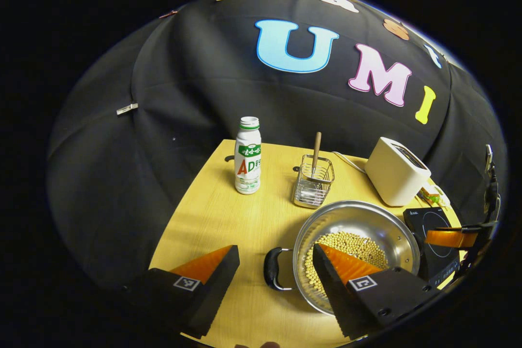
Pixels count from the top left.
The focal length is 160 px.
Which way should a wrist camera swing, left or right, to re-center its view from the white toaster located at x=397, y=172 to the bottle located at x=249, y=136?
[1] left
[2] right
1
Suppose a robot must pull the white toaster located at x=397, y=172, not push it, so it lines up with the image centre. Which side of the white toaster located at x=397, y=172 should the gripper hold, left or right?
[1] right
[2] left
2
